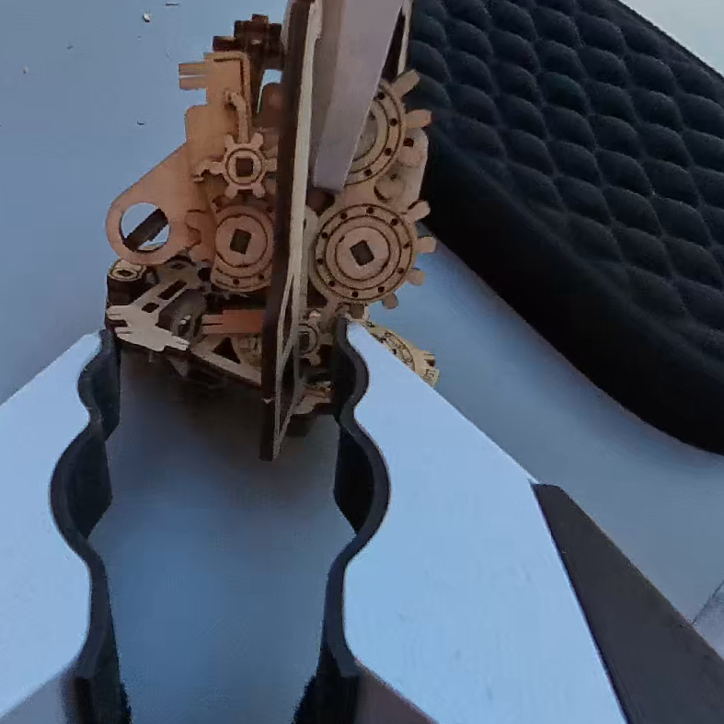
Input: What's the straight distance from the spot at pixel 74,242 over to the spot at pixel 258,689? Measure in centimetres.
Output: 12.1cm.
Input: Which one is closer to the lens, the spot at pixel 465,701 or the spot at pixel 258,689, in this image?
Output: The spot at pixel 465,701.
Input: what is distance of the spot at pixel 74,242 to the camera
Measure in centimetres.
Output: 18.8cm.
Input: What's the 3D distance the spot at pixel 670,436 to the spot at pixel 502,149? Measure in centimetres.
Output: 9.2cm.
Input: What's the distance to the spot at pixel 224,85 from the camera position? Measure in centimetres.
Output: 12.8cm.
